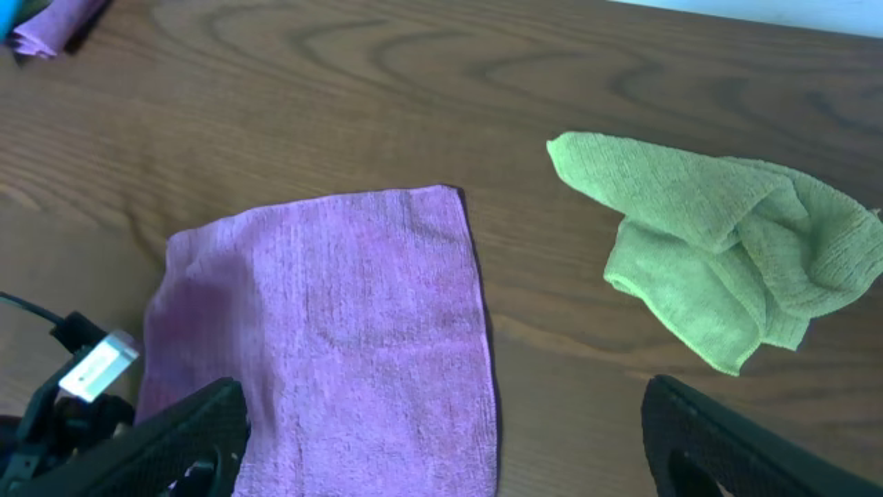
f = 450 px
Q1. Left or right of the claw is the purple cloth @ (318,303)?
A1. Looks like left.

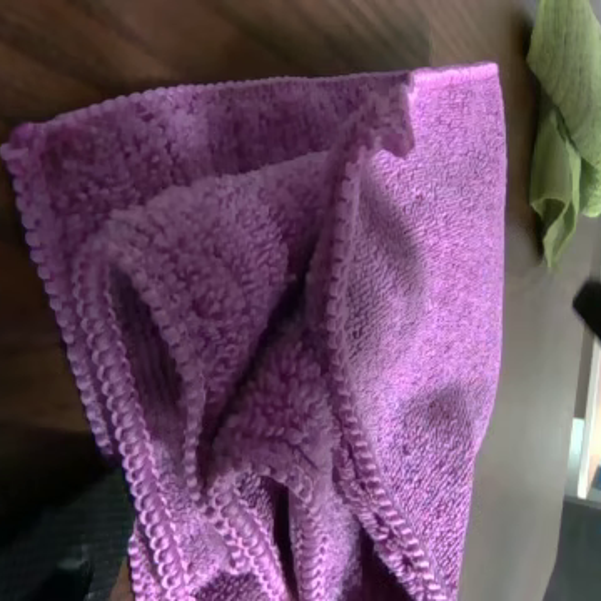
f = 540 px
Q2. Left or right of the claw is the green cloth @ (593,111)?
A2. Looks like right.

